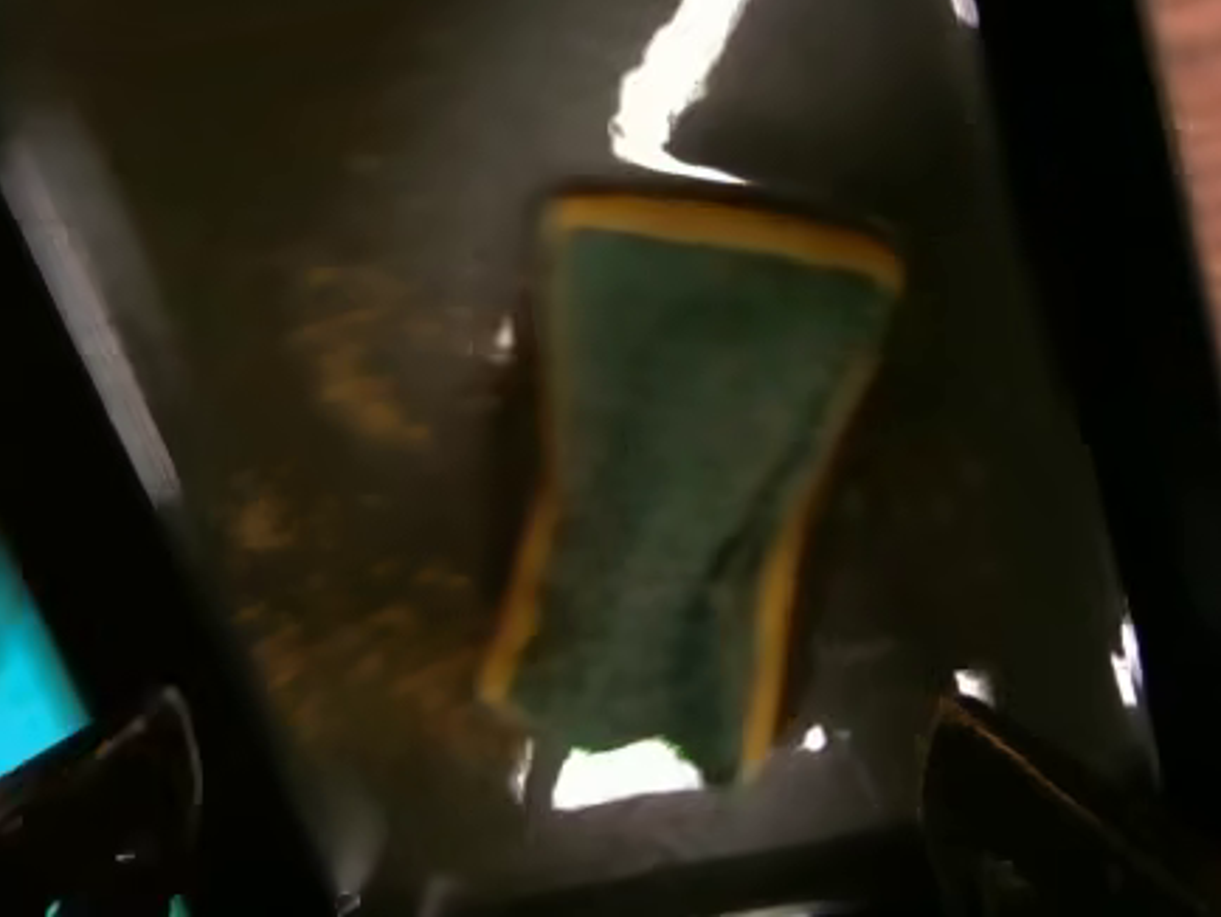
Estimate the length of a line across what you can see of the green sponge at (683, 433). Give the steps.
Physical size ~ 9.7 cm
Endpoints: (623, 743), (730, 196)
Size in pixels = sqrt((730 - 623)**2 + (743 - 196)**2) = 557 px
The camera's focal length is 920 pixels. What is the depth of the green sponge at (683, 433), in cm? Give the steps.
Distance from the camera = focal length * physical size / size in pixels = 920 * 9.7 / 557 = 16.0 cm
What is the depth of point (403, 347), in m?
0.175
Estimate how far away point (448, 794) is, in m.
0.199
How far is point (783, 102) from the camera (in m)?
0.154
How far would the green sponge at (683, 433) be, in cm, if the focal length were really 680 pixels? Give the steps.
Distance from the camera = focal length * physical size / size in pixels = 680 * 9.7 / 557 = 11.8 cm
